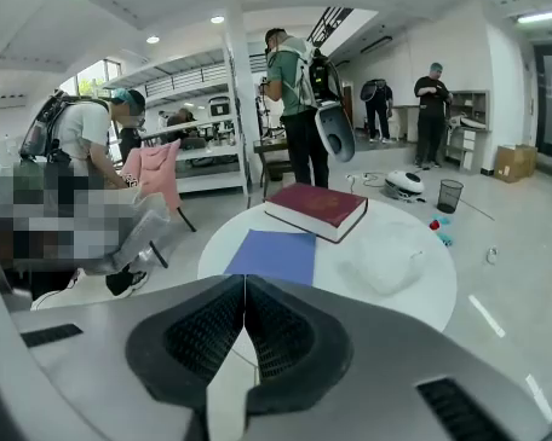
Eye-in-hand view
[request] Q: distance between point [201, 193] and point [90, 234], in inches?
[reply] 99.3 inches
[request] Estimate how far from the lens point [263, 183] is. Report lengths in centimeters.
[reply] 248.9 centimeters
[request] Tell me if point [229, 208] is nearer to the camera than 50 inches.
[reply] No
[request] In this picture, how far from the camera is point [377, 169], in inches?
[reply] 107.4 inches
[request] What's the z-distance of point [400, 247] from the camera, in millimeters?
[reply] 268 millimeters
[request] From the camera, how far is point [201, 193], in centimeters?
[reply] 243.3 centimeters
